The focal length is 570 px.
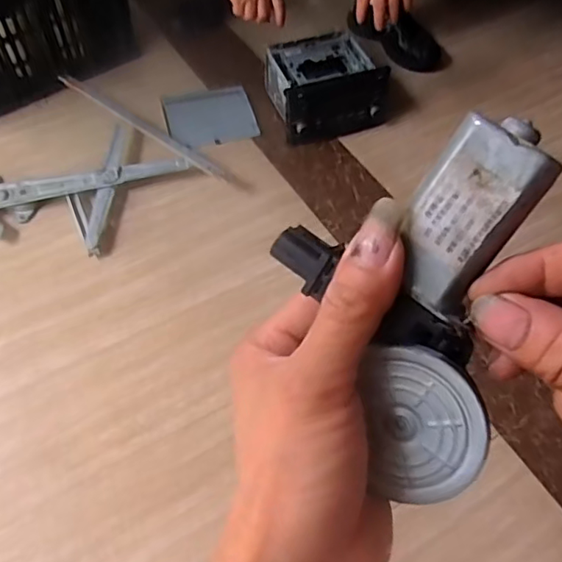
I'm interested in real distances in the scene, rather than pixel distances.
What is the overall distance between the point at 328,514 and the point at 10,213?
39.43 inches

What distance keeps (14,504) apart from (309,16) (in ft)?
4.628

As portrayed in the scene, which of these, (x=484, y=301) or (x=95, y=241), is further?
(x=95, y=241)

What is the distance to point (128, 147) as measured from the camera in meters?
1.120

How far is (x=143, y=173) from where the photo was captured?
1048mm

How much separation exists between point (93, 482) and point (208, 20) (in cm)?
93.0

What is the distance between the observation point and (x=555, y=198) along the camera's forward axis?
3.880 ft

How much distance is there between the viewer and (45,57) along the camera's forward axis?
1169mm

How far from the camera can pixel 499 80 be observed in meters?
1.230

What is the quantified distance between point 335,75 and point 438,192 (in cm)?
98.1

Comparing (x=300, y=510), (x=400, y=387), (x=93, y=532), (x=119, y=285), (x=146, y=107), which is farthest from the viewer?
(x=146, y=107)

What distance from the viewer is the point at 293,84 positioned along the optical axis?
3.491 feet

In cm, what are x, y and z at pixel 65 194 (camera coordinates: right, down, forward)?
(-39.4, -15.8, 103.6)

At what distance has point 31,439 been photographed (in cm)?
80.8

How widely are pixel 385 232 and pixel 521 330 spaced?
57 millimetres

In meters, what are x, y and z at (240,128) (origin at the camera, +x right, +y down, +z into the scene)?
(-0.084, -0.313, 1.161)

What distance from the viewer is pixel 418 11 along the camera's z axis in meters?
1.392

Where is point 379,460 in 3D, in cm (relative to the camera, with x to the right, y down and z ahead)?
(4.0, 7.2, 22.7)

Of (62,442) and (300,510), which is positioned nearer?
(300,510)

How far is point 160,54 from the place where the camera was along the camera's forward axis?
1303 millimetres

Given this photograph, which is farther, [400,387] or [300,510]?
[400,387]

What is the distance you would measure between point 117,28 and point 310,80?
462mm

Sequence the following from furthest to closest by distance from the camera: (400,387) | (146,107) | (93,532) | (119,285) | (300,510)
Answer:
(146,107) > (119,285) > (93,532) > (400,387) > (300,510)
